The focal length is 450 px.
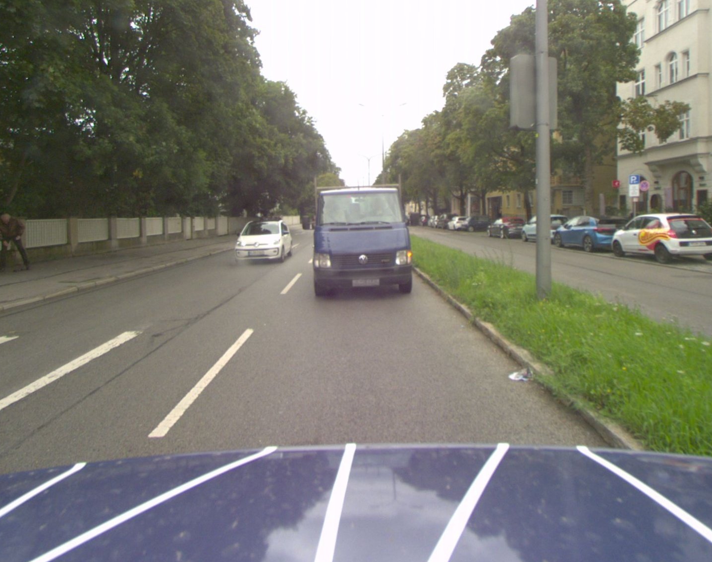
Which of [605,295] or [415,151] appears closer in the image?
[605,295]

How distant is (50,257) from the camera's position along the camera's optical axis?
15374mm

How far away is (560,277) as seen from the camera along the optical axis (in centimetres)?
1195

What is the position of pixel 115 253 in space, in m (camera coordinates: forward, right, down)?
(19.29, -10.35, -1.22)

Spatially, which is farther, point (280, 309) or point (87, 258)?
point (87, 258)

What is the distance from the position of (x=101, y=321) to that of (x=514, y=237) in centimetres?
2733

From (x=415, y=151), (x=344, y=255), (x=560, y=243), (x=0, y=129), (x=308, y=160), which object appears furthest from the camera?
(x=415, y=151)

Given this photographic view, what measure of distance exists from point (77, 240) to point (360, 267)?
13.9 metres

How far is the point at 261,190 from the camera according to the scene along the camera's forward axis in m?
49.3

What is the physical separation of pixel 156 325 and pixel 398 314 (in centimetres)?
396

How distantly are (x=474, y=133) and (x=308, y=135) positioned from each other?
17.2 meters

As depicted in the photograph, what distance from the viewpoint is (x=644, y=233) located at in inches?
589

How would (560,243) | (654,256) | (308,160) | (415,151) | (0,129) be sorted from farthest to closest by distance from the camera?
(415,151) > (308,160) > (560,243) > (654,256) > (0,129)

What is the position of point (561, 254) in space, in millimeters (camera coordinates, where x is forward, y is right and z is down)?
(19082, 8619, -1177)

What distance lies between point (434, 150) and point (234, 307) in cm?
4331

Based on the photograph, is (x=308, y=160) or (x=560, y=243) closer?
(x=560, y=243)

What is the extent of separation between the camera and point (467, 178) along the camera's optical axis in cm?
4261

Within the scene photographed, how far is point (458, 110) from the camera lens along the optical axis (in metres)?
40.1

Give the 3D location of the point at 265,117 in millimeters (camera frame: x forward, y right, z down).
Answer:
(40240, -8513, -15283)

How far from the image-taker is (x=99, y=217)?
60.7 feet

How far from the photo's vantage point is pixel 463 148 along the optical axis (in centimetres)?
3782

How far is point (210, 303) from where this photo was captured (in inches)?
360

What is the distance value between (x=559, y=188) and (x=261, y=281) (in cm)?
3865
